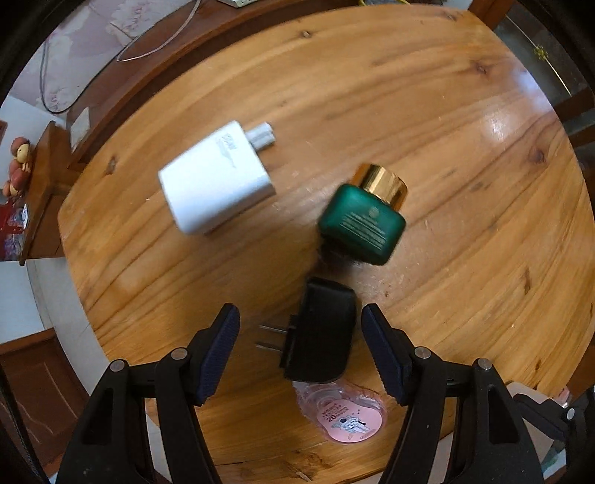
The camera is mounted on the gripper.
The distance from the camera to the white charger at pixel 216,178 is 4.2 inches.
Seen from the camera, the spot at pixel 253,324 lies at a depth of 5.3 inches.
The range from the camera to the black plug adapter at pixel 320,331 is 4.3 inches.
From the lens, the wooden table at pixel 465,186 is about 5.0 inches away.
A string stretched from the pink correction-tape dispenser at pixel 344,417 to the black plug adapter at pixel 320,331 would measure 2.7 inches.
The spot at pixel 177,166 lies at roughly 4.3 inches from the camera.
